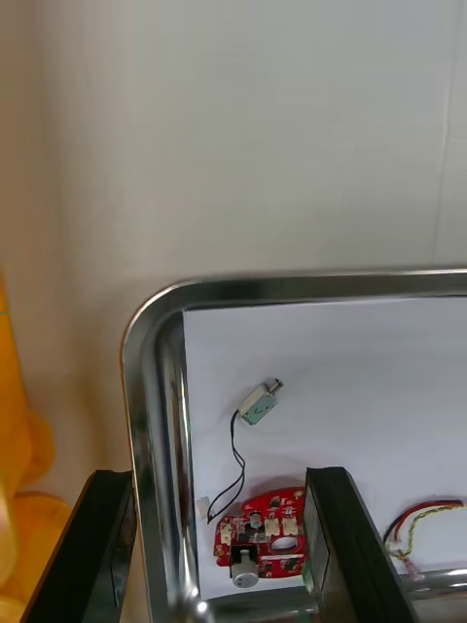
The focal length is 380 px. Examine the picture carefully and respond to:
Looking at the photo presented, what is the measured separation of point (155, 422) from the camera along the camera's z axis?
7.64 inches

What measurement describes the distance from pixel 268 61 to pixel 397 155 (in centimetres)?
7.9

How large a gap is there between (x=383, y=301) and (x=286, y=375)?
0.221ft

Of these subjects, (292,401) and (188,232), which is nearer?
(188,232)

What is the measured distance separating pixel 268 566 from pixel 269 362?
14.7 cm

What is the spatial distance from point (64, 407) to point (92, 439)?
26 mm

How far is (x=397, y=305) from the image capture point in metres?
0.211

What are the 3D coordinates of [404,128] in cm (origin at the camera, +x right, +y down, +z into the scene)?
(9.0, -8.7, 19.0)

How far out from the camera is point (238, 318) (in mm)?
204

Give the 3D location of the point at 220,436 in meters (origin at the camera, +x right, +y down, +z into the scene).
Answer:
(-0.002, 0.079, 0.224)

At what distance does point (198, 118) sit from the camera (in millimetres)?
180

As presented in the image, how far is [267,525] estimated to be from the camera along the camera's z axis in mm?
228

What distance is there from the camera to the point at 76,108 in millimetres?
175

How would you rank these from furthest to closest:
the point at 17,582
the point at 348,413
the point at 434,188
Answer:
the point at 348,413, the point at 434,188, the point at 17,582

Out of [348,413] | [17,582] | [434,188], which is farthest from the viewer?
[348,413]

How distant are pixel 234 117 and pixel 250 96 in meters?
0.012

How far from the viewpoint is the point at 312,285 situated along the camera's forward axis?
17.9cm

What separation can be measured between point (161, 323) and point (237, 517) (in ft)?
0.441

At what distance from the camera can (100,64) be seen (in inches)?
6.73

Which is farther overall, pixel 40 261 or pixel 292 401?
pixel 292 401

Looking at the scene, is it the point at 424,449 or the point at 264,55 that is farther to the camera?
the point at 424,449

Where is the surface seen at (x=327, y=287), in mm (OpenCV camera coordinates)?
(49, -7, 180)

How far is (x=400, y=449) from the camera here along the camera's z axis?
9.43 inches
